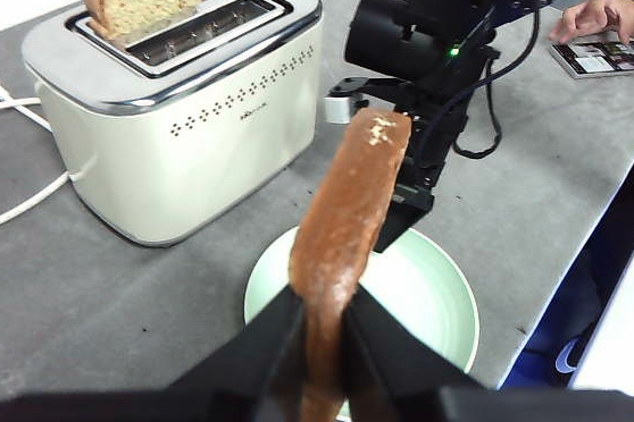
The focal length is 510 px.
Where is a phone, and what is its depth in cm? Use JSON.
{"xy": [585, 60], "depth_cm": 77.2}
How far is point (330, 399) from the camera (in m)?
0.114
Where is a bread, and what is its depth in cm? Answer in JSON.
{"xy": [341, 225], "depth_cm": 11.5}
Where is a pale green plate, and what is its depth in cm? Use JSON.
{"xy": [414, 279], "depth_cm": 48.1}
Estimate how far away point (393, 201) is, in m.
0.417
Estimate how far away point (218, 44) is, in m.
0.418
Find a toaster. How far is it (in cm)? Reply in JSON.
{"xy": [174, 123], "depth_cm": 39.2}
